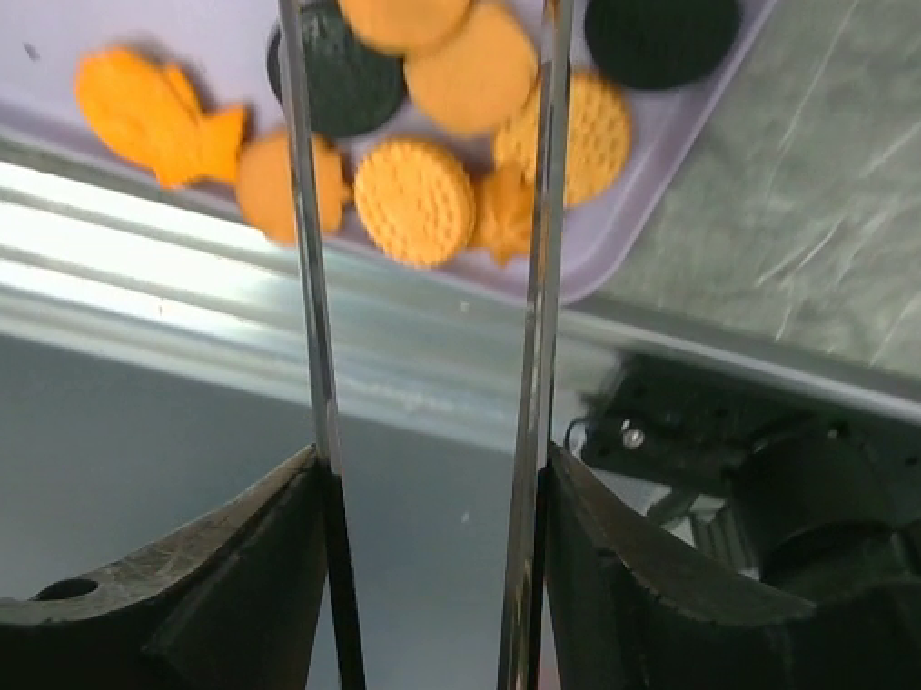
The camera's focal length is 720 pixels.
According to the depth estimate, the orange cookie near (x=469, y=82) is 0.227 metres from the camera.
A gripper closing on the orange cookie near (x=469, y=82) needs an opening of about 0.040 metres.
